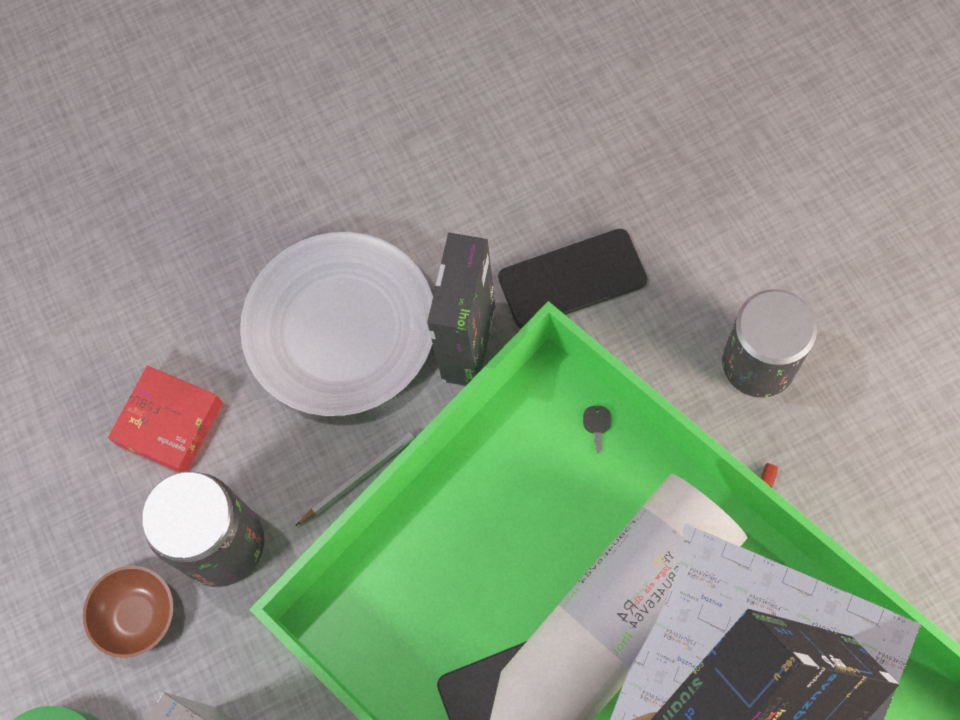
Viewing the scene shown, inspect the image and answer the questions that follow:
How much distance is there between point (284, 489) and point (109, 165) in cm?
41.9

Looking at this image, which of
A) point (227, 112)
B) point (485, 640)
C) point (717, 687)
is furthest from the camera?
point (227, 112)

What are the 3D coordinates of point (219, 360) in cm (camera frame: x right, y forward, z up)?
(-26.6, 131.8, -0.1)

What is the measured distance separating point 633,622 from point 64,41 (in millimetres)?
908

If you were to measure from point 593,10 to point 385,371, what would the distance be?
476mm

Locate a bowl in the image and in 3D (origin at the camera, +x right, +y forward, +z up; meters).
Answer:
[127, 611], at (-0.338, 1.234, -0.241)

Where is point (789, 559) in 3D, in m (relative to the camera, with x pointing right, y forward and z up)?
(0.293, 1.219, -0.189)

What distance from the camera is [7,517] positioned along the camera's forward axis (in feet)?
4.184

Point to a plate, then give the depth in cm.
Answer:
[337, 323], 132.0 cm

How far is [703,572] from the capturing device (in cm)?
109.8

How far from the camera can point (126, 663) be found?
1222 millimetres

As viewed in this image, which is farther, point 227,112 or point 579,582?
point 227,112

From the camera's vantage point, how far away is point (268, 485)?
1272 mm

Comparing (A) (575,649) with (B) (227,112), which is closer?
(A) (575,649)

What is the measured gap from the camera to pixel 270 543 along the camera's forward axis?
1253mm

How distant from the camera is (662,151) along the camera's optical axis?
4.492ft

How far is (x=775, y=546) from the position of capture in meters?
1.223

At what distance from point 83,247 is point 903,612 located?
89.5 centimetres

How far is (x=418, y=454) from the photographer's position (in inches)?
47.90
